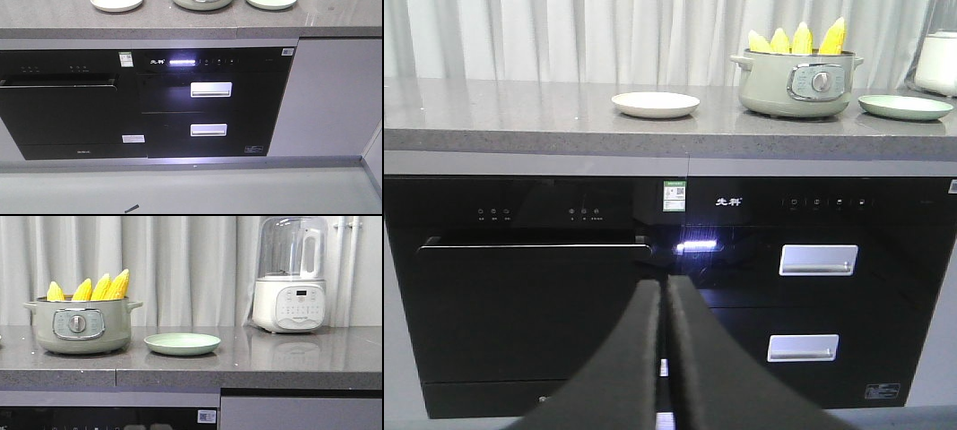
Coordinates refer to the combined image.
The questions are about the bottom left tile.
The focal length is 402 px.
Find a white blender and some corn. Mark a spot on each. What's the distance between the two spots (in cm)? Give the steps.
White blender: at (289, 278), depth ≈ 127.2 cm
Corn: at (102, 287), depth ≈ 111.6 cm
Offset in the image plane ≈ 56.9 cm
Depth offset = 127.2 - 111.6 = 15.6 cm
Total distance = sqrt(offset in the image plane^2 + depth offset^2) = sqrt(56.9^2 + 15.6^2) = 59.0 cm
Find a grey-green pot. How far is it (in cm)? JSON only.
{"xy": [82, 327], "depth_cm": 94.2}
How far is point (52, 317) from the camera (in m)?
0.962
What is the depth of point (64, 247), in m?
1.469
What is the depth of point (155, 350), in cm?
100.1
